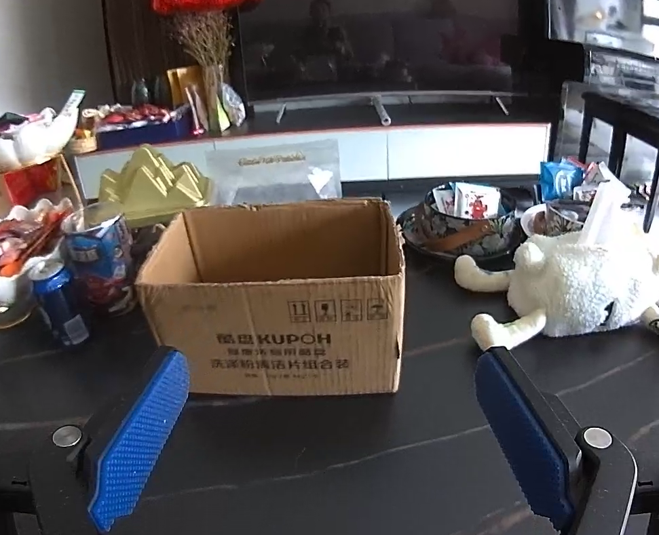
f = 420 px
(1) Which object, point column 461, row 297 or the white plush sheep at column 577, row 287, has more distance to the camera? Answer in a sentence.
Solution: Point column 461, row 297 lies farther out.
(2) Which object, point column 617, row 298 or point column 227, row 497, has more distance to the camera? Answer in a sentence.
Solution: Point column 617, row 298 lies farther out.
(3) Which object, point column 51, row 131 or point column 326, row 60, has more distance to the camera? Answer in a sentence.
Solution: Point column 326, row 60 lies farther out.
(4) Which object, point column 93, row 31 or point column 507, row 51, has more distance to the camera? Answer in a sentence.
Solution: Point column 93, row 31 lies farther out.
